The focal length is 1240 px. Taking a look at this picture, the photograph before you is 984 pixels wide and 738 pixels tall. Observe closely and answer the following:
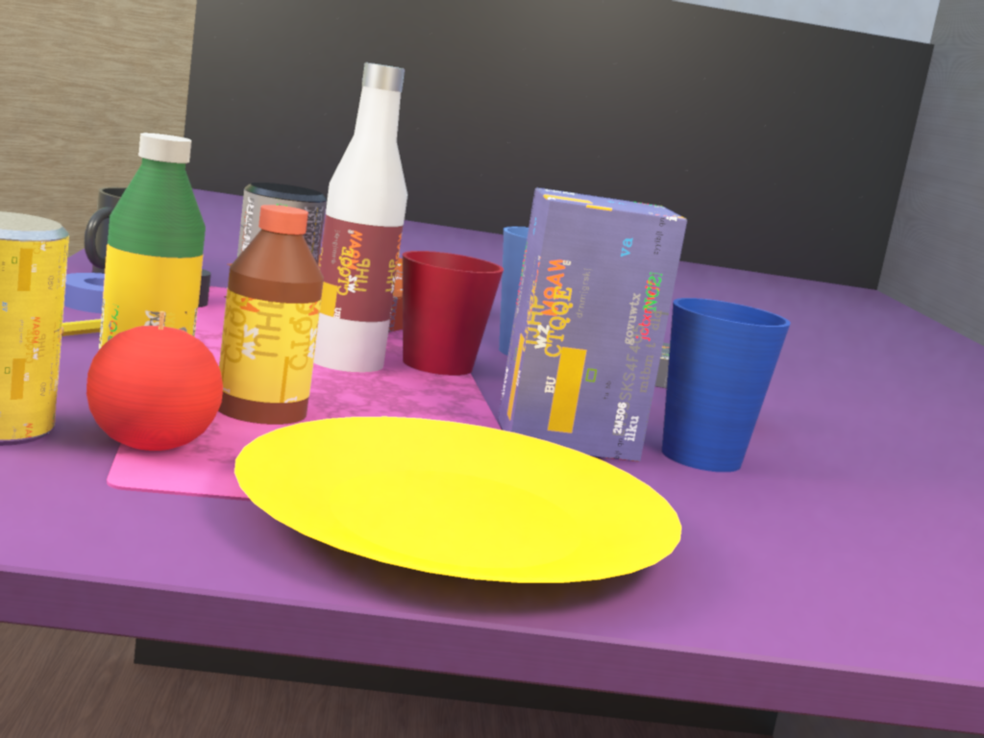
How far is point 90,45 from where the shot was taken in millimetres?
4242

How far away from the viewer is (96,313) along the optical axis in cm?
101.8

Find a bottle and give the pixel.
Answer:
(155, 244)

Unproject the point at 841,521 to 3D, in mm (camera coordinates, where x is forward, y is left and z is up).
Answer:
(796, -224, -98)

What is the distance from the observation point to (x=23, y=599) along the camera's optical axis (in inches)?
21.81

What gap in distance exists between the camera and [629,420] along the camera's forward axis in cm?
83.7

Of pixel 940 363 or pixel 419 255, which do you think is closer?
pixel 419 255

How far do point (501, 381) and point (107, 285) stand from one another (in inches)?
13.91

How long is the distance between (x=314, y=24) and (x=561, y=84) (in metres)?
0.369

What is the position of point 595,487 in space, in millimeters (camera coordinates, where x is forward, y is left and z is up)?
(737, -61, -71)

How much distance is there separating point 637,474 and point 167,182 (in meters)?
0.354

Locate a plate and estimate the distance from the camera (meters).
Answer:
[457, 499], 0.707 meters

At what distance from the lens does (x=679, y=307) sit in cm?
84.5

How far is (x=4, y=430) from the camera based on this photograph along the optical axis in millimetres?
687

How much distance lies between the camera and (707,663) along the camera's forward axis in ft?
1.906

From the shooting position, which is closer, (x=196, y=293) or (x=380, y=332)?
(x=196, y=293)

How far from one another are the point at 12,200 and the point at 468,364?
3.619 meters

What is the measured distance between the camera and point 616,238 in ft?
2.639

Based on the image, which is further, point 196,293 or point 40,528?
point 196,293
